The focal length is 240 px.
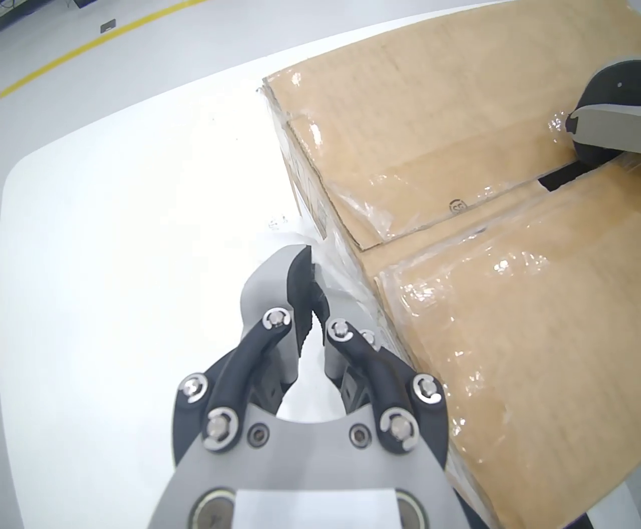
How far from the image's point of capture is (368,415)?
0.213 ft

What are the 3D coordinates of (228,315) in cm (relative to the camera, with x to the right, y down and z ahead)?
(-9.3, 5.3, 26.5)

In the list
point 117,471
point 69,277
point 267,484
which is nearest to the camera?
point 267,484

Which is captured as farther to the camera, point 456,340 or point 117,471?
point 117,471

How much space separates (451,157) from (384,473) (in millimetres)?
133

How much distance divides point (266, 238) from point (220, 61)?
1.484 meters

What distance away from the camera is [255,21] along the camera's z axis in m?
1.297

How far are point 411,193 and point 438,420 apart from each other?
0.096m

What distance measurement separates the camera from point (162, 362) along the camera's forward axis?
0.256m

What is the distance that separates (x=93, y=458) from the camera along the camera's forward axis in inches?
9.19

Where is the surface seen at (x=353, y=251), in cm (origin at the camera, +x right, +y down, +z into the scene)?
(2.0, -0.8, 11.4)

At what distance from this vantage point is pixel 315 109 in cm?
12.7

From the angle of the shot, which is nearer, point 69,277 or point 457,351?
point 457,351

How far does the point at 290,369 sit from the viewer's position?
0.099 meters

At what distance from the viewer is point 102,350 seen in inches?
10.38

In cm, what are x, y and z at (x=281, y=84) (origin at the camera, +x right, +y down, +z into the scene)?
(-1.7, -10.3, 13.2)

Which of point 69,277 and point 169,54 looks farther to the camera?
point 169,54

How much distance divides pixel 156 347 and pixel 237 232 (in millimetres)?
159

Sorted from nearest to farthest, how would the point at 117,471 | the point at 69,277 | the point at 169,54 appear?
the point at 117,471, the point at 69,277, the point at 169,54

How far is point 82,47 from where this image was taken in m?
1.360

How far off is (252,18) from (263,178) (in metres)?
1.699

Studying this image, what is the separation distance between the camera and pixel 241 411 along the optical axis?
0.214ft

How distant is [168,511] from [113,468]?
292 millimetres
